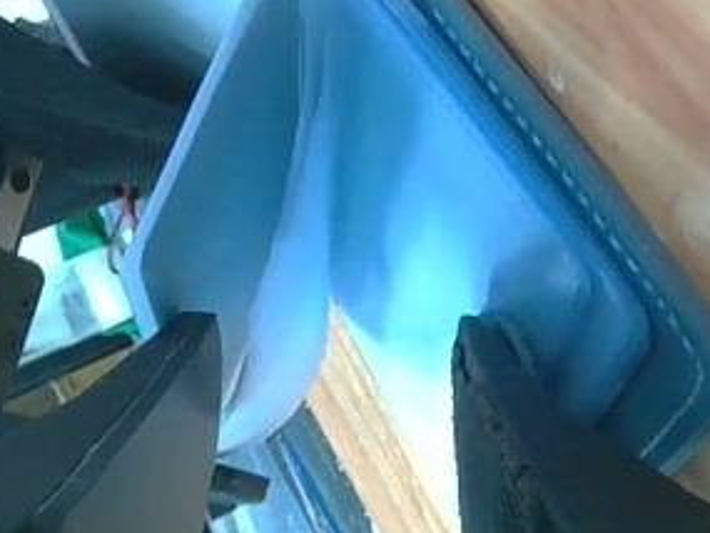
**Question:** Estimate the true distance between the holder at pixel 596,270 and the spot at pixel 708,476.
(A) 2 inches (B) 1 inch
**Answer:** (B)

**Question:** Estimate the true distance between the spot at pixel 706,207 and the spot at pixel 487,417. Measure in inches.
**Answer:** 1 inch

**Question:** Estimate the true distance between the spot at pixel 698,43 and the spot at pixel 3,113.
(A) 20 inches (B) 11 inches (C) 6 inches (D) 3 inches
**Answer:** (C)

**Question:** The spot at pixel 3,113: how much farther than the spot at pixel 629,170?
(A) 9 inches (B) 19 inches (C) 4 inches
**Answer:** (C)

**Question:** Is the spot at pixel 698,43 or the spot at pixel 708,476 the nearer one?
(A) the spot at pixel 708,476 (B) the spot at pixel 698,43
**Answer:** (B)

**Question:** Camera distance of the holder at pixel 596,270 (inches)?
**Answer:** 5 inches

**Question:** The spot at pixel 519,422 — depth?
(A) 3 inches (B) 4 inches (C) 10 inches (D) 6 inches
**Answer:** (B)

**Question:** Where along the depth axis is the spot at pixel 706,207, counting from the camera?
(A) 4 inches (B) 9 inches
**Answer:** (A)

